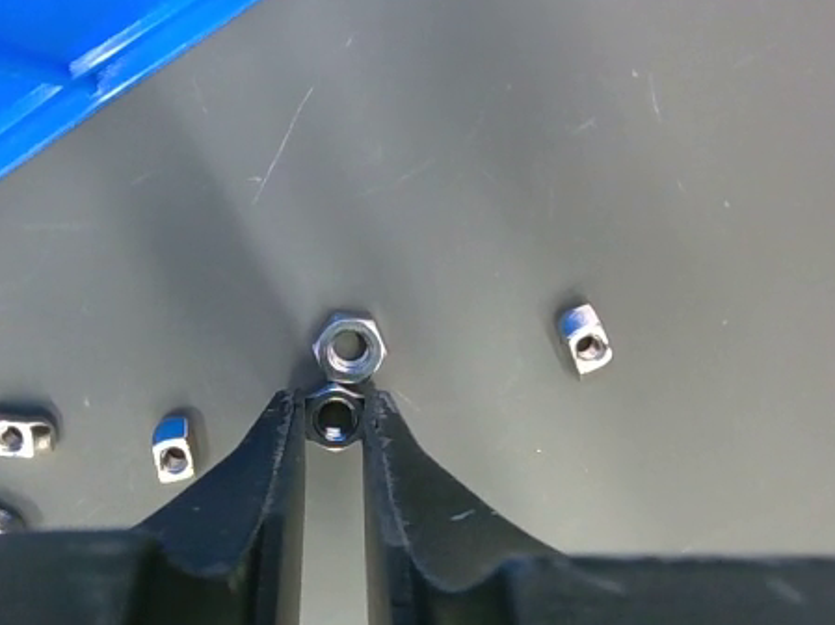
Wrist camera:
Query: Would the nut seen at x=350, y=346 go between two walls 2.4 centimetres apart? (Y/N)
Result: Y
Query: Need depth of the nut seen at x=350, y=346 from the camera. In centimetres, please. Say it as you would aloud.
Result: fifteen centimetres
